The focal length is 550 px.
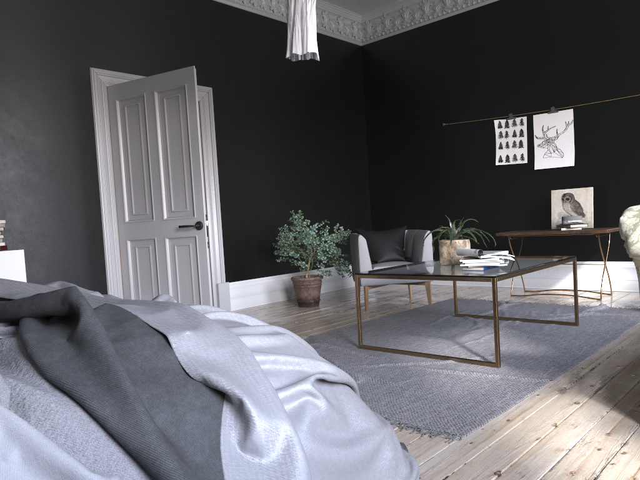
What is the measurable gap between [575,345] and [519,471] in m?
2.04

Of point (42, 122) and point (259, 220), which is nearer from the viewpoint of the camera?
point (42, 122)

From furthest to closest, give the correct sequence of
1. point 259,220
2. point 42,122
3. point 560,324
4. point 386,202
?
point 386,202
point 259,220
point 42,122
point 560,324

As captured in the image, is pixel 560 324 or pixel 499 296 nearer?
pixel 560 324

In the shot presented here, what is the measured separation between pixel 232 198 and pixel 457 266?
317 cm

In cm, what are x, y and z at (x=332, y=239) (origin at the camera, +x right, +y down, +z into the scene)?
(14, -13, 617)

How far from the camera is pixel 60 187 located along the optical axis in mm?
4993

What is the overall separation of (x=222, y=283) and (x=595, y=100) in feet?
15.1

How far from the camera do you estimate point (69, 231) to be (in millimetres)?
5049

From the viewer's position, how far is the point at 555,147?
6443mm

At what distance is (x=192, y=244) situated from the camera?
4995 mm

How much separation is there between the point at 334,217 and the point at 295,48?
4.80 meters

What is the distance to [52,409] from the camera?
119 centimetres

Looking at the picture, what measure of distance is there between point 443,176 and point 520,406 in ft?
16.8

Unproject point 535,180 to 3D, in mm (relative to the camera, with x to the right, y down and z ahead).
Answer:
(2583, -839, 6629)

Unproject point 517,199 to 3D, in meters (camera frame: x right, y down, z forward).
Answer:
(2.42, -0.63, 6.80)

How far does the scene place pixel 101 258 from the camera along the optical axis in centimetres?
527

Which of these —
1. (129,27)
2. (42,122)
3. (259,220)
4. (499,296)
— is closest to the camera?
(42,122)

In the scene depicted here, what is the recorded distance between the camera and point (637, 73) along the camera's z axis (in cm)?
583

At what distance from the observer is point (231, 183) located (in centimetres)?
641

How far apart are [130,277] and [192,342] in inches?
164

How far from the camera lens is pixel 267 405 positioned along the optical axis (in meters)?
1.39

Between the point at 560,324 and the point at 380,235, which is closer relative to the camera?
the point at 560,324
